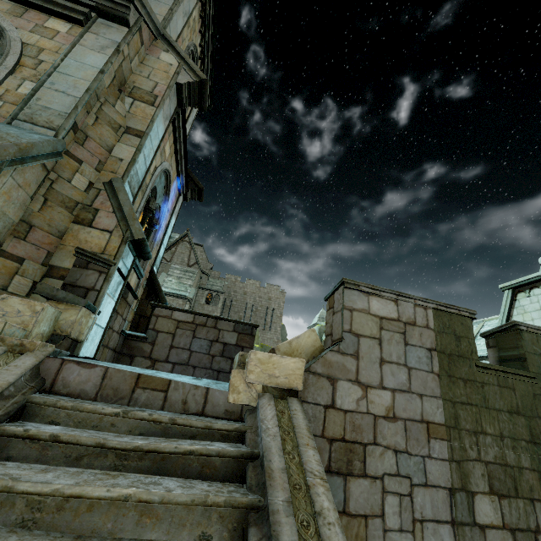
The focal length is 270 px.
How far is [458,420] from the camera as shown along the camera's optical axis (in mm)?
3658

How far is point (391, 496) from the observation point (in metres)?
3.10

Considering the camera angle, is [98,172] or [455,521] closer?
[455,521]

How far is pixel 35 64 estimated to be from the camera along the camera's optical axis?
4.96 metres

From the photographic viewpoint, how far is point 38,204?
432cm

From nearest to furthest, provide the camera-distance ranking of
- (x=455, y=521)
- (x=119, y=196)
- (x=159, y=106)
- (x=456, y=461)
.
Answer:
(x=455, y=521) → (x=456, y=461) → (x=119, y=196) → (x=159, y=106)

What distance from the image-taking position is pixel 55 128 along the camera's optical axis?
14.8ft

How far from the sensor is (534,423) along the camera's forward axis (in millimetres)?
3928

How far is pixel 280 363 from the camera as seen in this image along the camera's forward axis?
130 inches

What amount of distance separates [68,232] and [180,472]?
425 cm

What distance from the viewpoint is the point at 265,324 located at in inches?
1583

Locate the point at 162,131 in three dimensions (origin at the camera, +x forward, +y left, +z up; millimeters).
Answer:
(6703, 2671, 3446)

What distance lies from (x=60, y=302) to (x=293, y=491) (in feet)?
12.3

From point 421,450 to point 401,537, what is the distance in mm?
912

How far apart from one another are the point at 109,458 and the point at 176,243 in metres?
38.9

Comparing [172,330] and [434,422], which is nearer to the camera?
[434,422]

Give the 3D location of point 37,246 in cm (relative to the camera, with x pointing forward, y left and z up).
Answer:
(425, 366, 38)

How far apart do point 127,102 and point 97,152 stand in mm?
1674

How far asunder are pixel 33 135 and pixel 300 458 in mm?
5731

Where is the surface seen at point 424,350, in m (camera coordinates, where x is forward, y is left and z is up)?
(3.95, -2.25, -1.17)

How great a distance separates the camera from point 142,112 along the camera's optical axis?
19.8ft

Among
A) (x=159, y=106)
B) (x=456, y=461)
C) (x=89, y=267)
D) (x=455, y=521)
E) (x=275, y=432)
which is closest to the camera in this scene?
(x=275, y=432)

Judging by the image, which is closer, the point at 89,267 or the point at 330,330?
the point at 330,330
